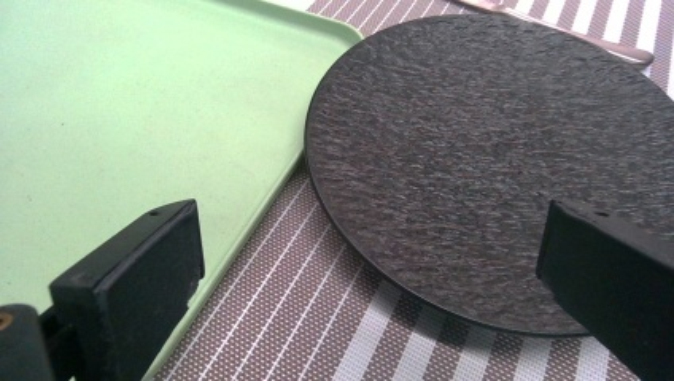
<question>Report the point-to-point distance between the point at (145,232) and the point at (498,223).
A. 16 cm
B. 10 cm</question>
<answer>A</answer>
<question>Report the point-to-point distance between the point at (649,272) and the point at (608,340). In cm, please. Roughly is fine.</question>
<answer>2 cm</answer>
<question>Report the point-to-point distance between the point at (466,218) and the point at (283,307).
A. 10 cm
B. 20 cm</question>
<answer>A</answer>
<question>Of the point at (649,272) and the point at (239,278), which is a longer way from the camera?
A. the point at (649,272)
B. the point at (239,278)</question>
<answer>B</answer>
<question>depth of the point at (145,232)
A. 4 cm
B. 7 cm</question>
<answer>B</answer>
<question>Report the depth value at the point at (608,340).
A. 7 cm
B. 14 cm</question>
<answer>A</answer>
